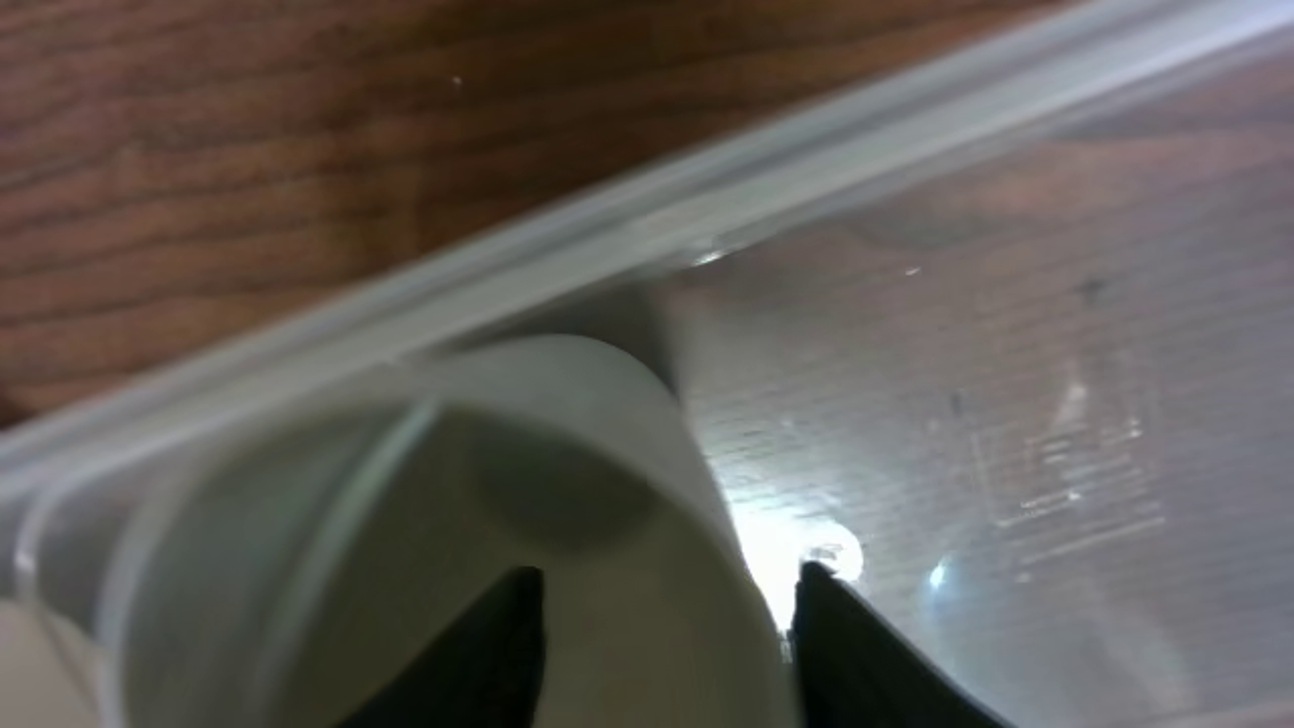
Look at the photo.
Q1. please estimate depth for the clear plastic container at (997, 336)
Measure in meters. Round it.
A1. around 0.15 m

